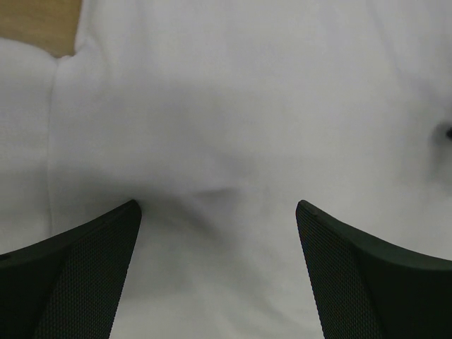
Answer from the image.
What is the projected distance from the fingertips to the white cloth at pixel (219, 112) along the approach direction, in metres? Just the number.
0.050
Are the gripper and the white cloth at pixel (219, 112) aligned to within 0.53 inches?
No
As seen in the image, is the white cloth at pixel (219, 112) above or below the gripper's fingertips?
Above
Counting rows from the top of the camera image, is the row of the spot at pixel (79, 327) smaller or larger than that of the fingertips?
Larger
